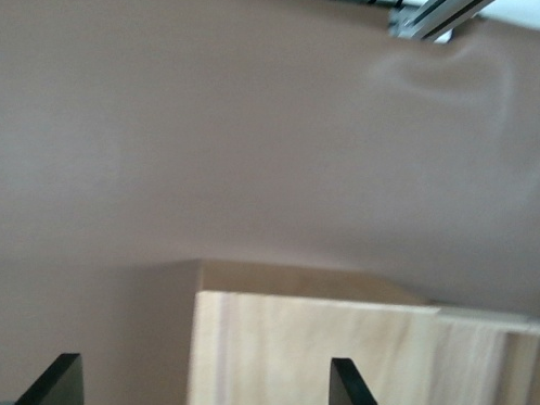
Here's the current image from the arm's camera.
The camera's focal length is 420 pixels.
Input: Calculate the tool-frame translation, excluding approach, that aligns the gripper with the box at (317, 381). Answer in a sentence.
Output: You'd move 9.9 cm right and 13.0 cm down.
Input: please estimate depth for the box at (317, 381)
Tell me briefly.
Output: Around 44.5 cm.
